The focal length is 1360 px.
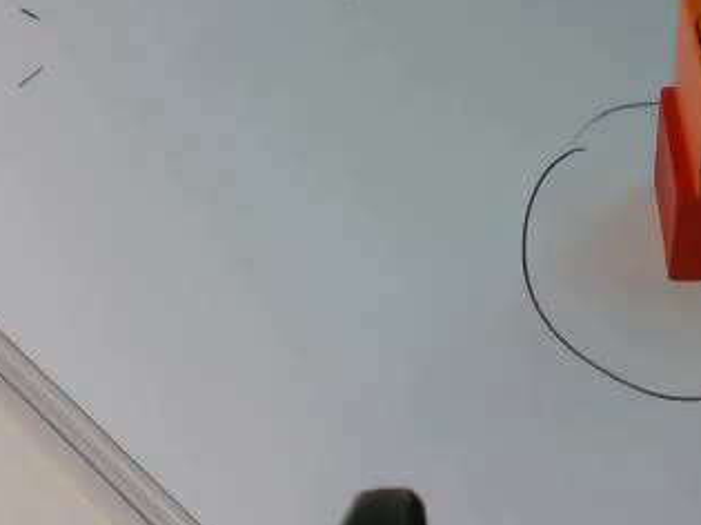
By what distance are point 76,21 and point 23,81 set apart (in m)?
0.04

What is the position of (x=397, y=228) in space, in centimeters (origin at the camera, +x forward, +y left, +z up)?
(51.4, -1.7, 1.3)

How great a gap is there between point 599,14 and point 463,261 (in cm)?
14.4

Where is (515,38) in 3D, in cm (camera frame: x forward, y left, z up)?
(57.0, -6.9, 9.5)

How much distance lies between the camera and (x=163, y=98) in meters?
0.57

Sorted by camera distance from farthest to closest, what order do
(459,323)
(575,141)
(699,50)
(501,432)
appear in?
(575,141) → (459,323) → (501,432) → (699,50)

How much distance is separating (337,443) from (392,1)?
0.729 ft

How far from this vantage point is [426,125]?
546mm

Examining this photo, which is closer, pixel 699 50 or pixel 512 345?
pixel 699 50

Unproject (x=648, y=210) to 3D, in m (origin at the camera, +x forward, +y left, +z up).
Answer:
(0.503, -0.111, 0.019)

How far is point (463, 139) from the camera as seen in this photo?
21.18 inches

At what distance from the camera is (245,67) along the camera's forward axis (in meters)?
0.58

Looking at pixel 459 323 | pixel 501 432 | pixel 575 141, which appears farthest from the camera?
pixel 575 141

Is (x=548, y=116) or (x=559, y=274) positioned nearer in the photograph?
(x=559, y=274)

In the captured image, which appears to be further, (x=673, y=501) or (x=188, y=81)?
(x=188, y=81)

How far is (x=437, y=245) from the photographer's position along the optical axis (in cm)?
50.6

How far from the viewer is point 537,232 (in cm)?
50.4

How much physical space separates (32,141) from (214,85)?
76 mm

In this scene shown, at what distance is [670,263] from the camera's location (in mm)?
474

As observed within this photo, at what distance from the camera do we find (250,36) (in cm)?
59.3

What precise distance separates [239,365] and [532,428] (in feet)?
0.35

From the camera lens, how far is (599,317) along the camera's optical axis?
476mm

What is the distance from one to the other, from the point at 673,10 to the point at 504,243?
0.14m
